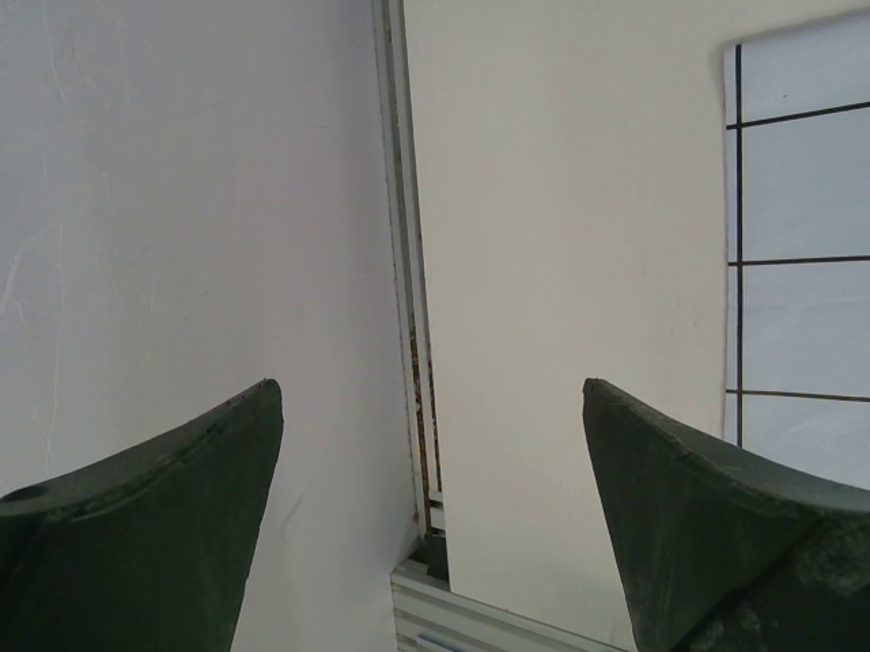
> does the dark grid seen at (738, 125) fall within 10 cm of gripper tips
nope
